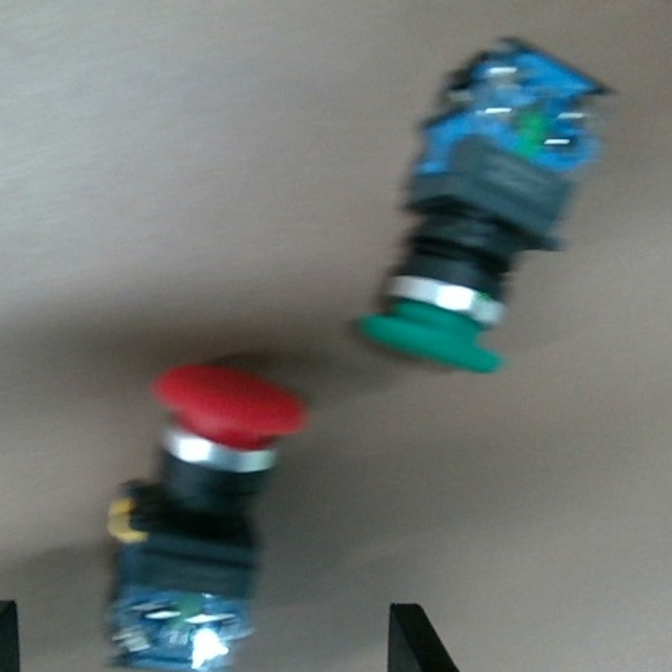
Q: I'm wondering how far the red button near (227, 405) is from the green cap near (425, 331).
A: 5.4 centimeters
